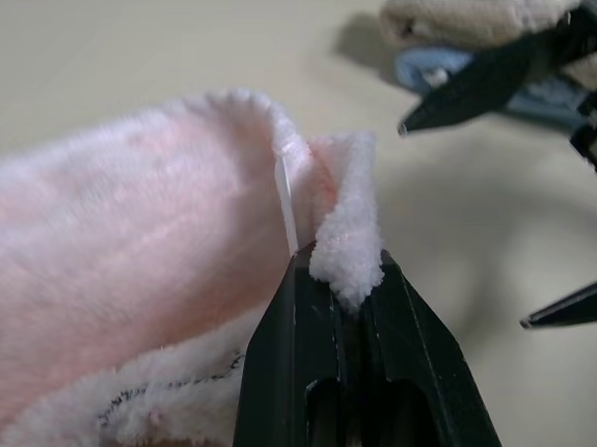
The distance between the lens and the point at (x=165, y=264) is 4.8 inches.
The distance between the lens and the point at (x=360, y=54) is 12.2 inches.
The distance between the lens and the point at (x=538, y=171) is 9.6 inches.
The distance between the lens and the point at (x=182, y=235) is 5.1 inches.
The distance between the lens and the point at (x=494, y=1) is 9.9 inches.
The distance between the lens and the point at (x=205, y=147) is 5.8 inches.
